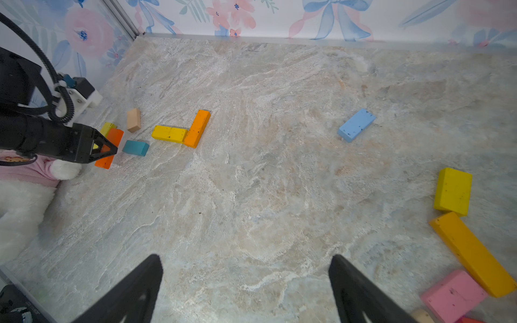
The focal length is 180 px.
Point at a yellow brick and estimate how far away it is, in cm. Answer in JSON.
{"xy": [453, 191], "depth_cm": 26.5}
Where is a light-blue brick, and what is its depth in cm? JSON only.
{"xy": [356, 125], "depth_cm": 33.5}
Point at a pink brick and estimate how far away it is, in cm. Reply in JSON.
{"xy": [453, 295], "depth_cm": 22.6}
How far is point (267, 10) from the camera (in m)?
0.451
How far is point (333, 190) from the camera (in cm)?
31.6
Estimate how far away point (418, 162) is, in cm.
30.3
